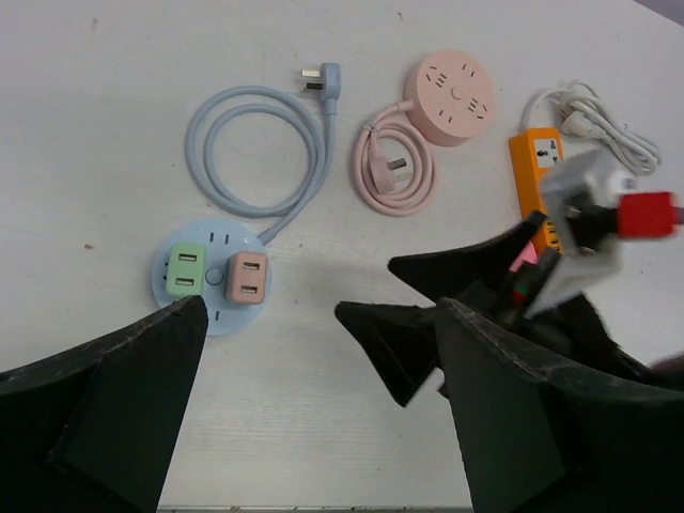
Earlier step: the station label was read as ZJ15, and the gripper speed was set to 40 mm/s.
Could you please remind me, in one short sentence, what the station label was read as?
The station label was read as ZJ15.

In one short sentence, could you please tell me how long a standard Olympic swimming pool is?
A standard Olympic swimming pool is 50 metres long.

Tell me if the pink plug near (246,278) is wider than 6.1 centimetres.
No.

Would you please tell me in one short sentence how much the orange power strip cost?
I'm sorry, but I can't tell its price from the photo.

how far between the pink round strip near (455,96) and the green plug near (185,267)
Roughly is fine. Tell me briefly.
The distance is about 34 centimetres.

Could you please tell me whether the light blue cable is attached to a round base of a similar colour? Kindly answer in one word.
Yes

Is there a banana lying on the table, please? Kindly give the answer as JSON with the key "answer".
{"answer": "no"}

